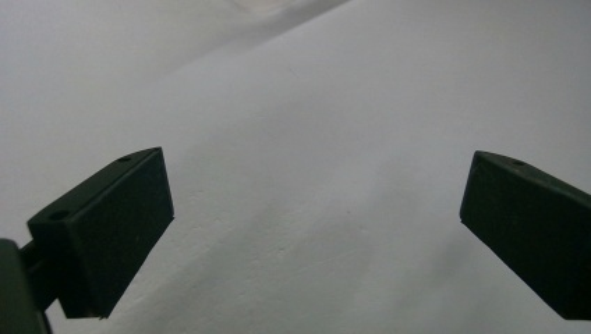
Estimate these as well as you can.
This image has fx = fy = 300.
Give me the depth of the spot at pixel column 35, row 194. 5 in.
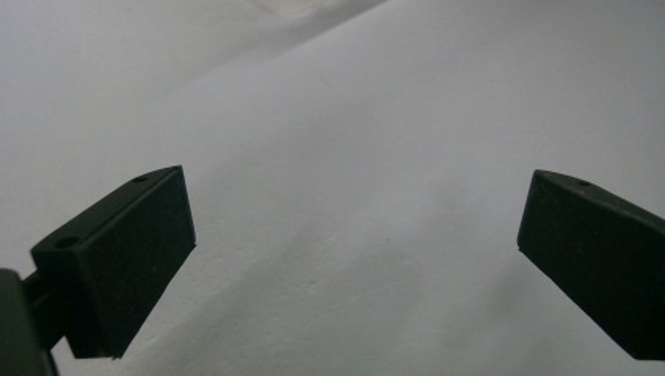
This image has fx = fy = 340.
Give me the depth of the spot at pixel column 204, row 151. 6 in.
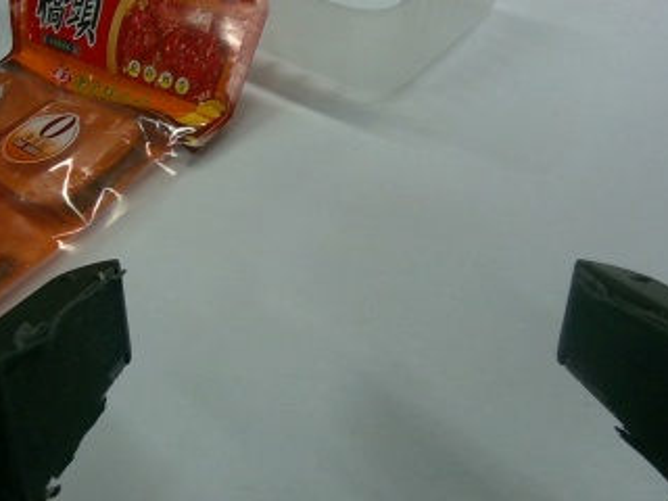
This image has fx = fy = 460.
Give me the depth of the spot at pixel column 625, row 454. 6 in.
